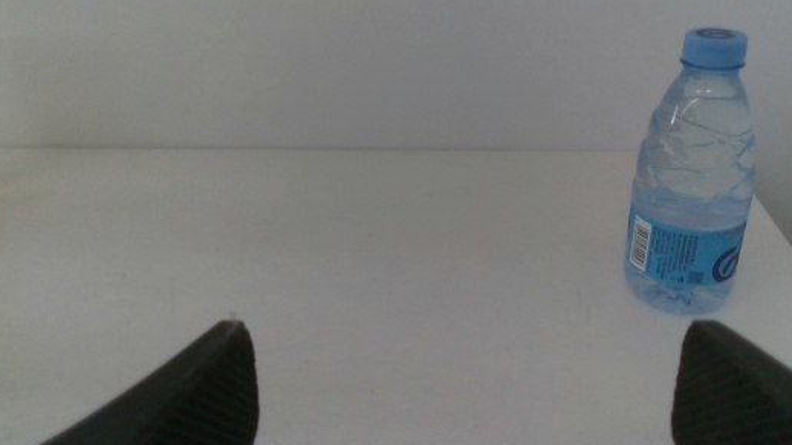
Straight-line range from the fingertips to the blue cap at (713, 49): 29.0 centimetres.
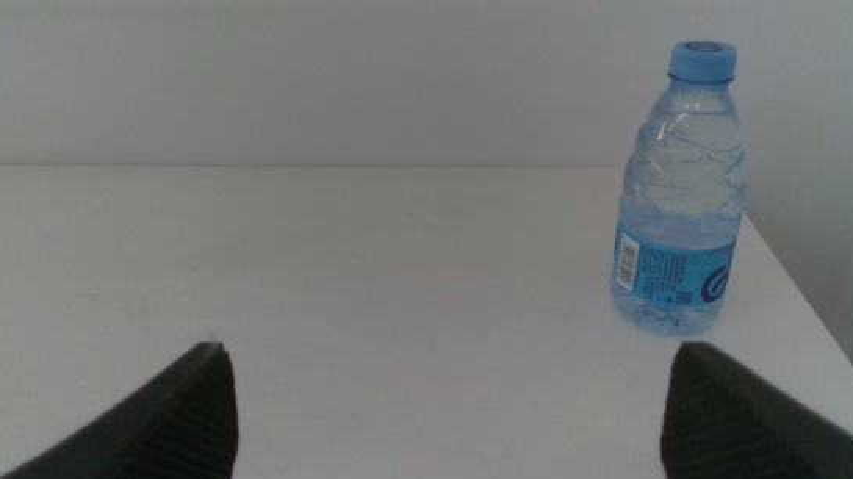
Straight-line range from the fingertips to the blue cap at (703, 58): 28.9 centimetres.
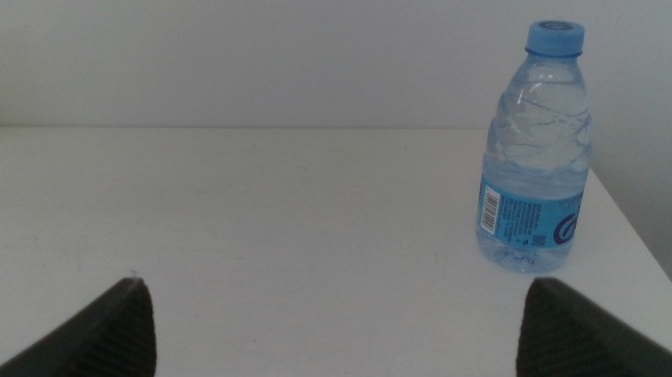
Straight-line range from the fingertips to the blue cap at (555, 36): 28.9 centimetres.
